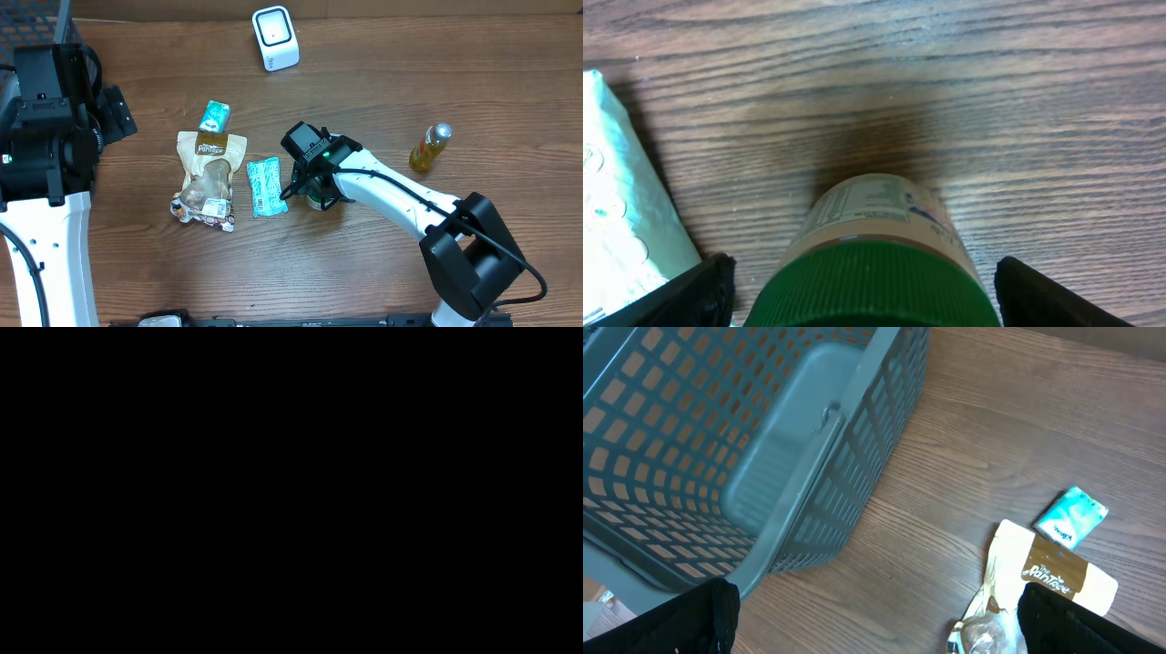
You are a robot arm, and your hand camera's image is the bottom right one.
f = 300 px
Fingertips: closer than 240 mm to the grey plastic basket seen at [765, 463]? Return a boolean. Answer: false
